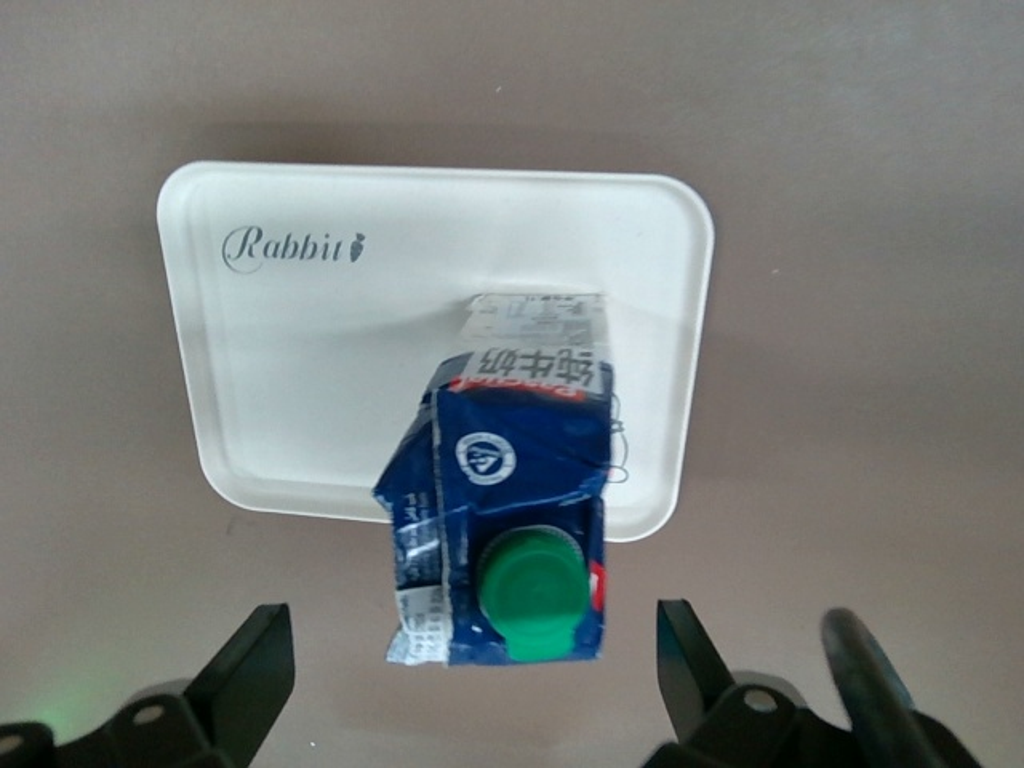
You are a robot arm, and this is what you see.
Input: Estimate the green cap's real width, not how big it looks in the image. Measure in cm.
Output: About 3.1cm.
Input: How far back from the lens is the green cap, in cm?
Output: About 17.0cm.
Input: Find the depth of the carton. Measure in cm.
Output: About 17.3cm.
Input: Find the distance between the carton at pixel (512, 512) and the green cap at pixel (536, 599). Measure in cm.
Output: About 2.4cm.
